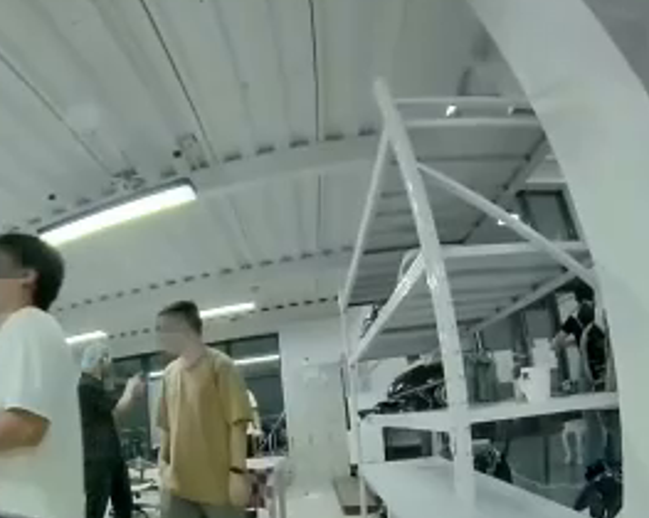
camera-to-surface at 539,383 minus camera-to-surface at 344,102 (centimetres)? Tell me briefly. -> Approximately -155 cm.
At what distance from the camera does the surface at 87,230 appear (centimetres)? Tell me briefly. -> I'd estimate 234 cm.
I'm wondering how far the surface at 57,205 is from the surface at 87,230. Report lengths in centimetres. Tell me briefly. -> I get 53 cm.
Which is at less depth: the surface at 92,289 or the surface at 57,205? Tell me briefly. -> The surface at 57,205 is the nearer one.
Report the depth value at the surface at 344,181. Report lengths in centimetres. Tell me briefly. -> Its depth is about 333 cm.
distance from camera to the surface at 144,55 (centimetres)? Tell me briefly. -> Looks like 182 cm.
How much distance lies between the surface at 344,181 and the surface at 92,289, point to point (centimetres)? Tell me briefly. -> 309 cm or so.
